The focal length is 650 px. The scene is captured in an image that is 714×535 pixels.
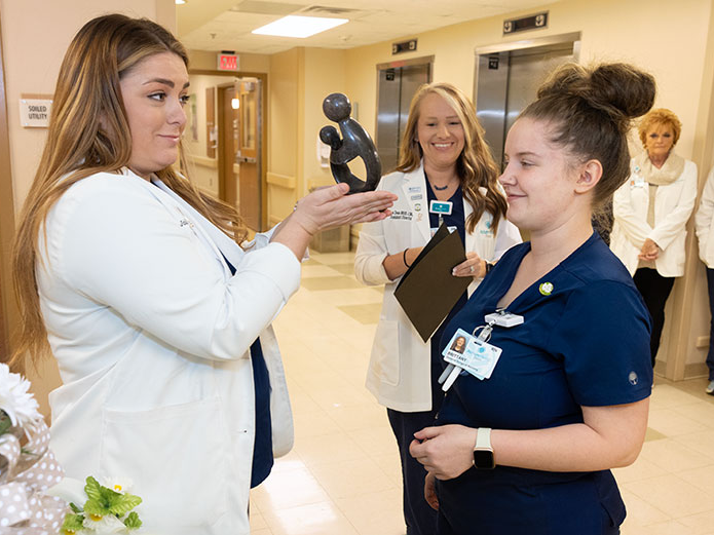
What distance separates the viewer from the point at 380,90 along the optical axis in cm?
810

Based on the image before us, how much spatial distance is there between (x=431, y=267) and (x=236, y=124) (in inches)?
386

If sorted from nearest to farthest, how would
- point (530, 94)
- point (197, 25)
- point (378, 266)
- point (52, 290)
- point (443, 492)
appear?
point (52, 290), point (443, 492), point (378, 266), point (530, 94), point (197, 25)

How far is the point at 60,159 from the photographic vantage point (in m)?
1.28

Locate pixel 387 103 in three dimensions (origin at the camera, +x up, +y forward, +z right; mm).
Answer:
(2033, 8014, 385)

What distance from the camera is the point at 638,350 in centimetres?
120

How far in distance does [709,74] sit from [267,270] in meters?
3.85

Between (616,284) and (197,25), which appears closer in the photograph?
(616,284)

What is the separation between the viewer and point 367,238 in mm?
2572

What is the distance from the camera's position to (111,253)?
1.14 metres

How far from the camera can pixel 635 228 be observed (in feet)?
14.3

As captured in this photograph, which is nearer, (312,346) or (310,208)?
(310,208)

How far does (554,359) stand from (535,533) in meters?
0.36

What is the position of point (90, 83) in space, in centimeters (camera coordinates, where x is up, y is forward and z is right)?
(36, 128, -51)

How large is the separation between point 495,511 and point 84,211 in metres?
1.00

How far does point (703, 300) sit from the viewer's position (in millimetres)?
4473

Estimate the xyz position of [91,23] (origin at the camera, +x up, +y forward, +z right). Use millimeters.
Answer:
(494, 1339, -534)

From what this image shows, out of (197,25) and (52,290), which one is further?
(197,25)

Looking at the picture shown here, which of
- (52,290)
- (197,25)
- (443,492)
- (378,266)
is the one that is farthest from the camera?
(197,25)

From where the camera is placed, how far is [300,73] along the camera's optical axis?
890 centimetres

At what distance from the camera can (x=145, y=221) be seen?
117cm

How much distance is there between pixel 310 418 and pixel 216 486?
97.3 inches

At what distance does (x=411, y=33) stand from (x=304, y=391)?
4.73 metres
